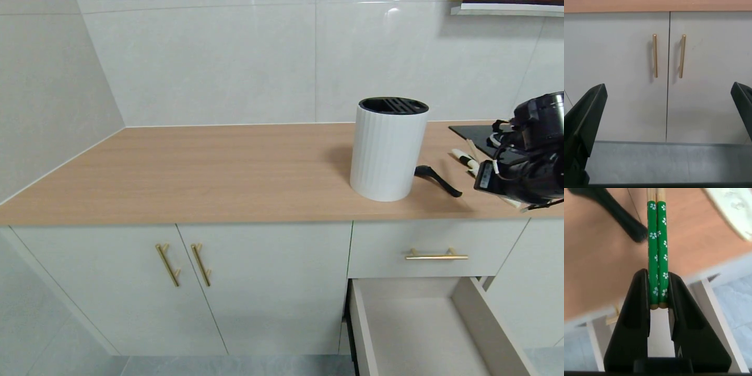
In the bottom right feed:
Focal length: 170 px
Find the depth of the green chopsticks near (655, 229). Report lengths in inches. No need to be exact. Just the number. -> 5
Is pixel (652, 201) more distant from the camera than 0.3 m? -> No
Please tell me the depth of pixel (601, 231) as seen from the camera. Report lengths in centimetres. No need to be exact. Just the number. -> 21
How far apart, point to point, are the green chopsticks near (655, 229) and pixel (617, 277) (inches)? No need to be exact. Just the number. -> 3
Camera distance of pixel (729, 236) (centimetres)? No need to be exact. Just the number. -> 20
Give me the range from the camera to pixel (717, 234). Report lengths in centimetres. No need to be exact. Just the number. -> 20
